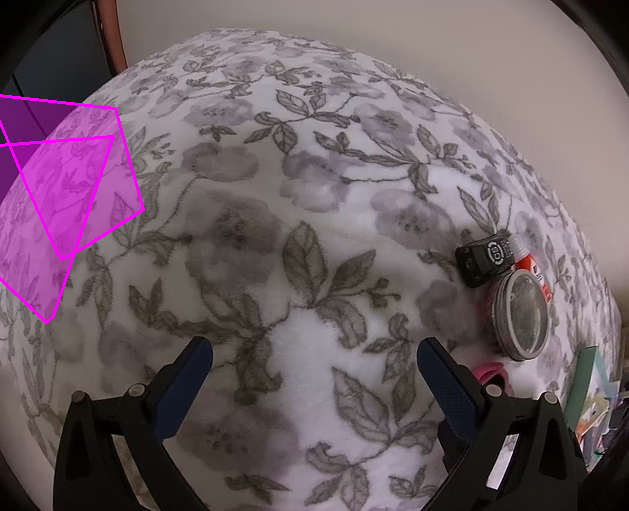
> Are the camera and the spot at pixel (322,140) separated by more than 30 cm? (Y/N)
N.
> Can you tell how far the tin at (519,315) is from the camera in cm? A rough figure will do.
13
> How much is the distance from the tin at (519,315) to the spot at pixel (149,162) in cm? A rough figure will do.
32
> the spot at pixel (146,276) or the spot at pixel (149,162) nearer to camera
spot at pixel (146,276)
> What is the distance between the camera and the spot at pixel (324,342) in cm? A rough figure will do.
13
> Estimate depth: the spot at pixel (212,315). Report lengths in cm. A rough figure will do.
13
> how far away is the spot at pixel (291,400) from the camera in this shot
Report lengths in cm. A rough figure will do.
12
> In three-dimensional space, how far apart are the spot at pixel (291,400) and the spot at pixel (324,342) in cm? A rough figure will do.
4
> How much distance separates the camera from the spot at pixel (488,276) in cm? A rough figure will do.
14
